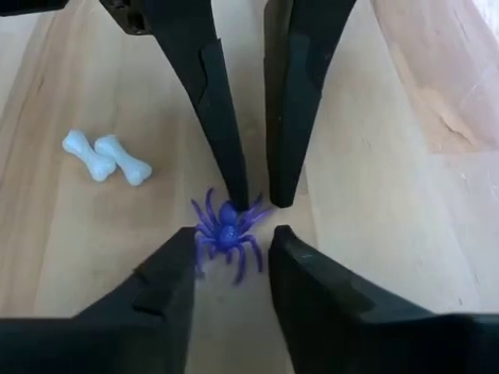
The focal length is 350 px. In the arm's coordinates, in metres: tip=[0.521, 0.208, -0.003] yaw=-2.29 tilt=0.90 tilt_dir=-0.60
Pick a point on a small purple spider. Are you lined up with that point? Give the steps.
Small purple spider: at (227, 227)
Where the gripper would land, going straight down: (238, 249)
Error right in the picture ≈ -0.002 m
Error up in the picture ≈ 0.006 m
Picture right, in the arm's axes = (cos(yaw), sin(yaw)) = (cos(-2.29), sin(-2.29)) = (-0.659, -0.752)
Picture up, in the arm's axes = (-sin(yaw), cos(yaw)) = (0.752, -0.659)
Move = error right × picture right + error up × picture up = -0.002 × (-0.659, -0.752) + 0.006 × (0.752, -0.659) = (0.006, -0.002) m
Target = tip + move = (0.521, 0.208) + (0.006, -0.002) = (0.527, 0.206) m
Distance to move = √(0.006² + (-0.002)²) = 0.006 m
Lined up (within 0.02 m)? 0.006 < 0.02, so yes
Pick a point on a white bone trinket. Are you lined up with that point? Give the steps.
White bone trinket: at (106, 162)
Where the gripper would land, going straight down: (238, 249)
Error right in the picture ≈ -0.042 m
Error up in the picture ≈ 0.030 m
Picture right, in the arm's axes = (cos(yaw), sin(yaw)) = (cos(-2.29), sin(-2.29)) = (-0.659, -0.752)
Picture up, in the arm's axes = (-sin(yaw), cos(yaw)) = (0.752, -0.659)
Move = error right × picture right + error up × picture up = -0.042 × (-0.659, -0.752) + 0.030 × (0.752, -0.659) = (0.050, 0.012) m
Target = tip + move = (0.521, 0.208) + (0.050, 0.012) = (0.571, 0.220) m
Distance to move = √(0.050² + 0.012²) = 0.051 m
Lined up (within 0.02 m)? 0.051 ≥ 0.02, so no
